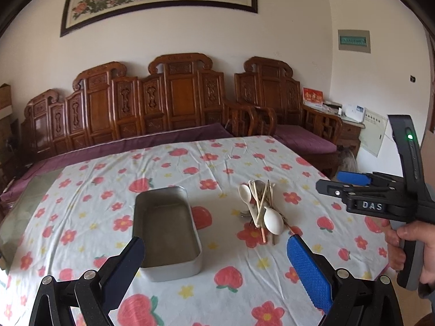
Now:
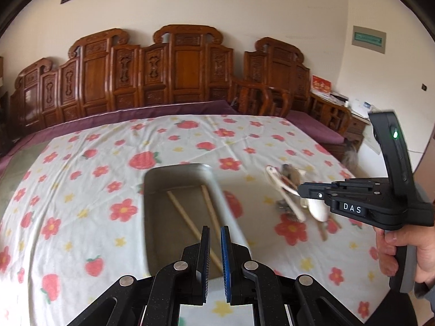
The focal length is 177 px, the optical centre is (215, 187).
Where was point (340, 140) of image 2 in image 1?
[332, 148]
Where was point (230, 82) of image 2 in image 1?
[223, 105]
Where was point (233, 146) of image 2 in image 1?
[215, 169]
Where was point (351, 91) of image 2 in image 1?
[343, 97]
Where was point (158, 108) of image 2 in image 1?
[158, 135]
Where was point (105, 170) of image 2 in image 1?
[110, 194]
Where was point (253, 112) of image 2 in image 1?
[244, 132]
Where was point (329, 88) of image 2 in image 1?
[321, 97]
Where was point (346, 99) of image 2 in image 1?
[339, 106]
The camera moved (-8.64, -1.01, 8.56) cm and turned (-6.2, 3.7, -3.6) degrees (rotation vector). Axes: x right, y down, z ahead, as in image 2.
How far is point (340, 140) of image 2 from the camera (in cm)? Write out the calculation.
In image 1: (332, 148)
Lens distortion: too large to triangulate
Depth ≈ 101.0 cm
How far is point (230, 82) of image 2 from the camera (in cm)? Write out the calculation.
In image 1: (223, 105)
Lens distortion: too large to triangulate
Depth ≈ 116.0 cm
